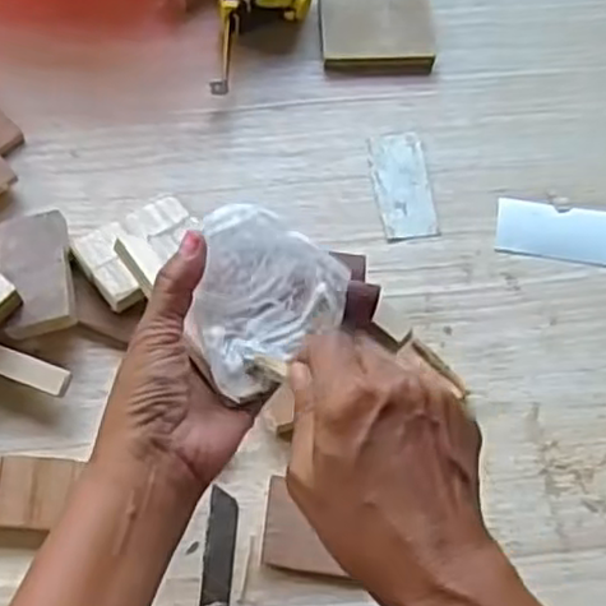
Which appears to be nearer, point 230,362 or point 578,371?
point 230,362

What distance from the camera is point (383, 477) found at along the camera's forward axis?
31.5 centimetres

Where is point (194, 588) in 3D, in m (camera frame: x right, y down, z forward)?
(-0.061, 0.162, 0.476)

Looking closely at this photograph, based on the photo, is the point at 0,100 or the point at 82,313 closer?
the point at 82,313

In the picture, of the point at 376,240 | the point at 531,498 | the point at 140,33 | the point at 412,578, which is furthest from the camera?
the point at 140,33

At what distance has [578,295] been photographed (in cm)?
57.1

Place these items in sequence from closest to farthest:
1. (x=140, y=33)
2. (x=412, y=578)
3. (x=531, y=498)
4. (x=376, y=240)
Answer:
(x=412, y=578) → (x=531, y=498) → (x=376, y=240) → (x=140, y=33)

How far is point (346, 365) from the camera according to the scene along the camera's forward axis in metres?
0.344

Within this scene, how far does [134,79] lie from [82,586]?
15.77 inches

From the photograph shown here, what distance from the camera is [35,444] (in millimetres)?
499

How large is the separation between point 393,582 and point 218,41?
0.443 metres

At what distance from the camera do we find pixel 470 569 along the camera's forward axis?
30.9 centimetres

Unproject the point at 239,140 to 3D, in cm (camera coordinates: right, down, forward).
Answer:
(-4.5, -11.3, 59.7)

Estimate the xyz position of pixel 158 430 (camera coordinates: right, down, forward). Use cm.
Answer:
(-6.2, 5.5, 36.3)

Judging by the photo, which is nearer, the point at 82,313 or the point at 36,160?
the point at 82,313

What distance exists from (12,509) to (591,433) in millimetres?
348

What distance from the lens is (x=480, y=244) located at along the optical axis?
582 mm

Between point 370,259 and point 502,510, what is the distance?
0.178m

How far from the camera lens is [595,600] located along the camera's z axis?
0.498 m

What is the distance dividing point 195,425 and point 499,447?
228 mm

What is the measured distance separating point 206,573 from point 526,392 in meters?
0.226

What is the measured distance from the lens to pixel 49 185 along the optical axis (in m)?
0.576

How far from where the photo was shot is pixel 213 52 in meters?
0.626
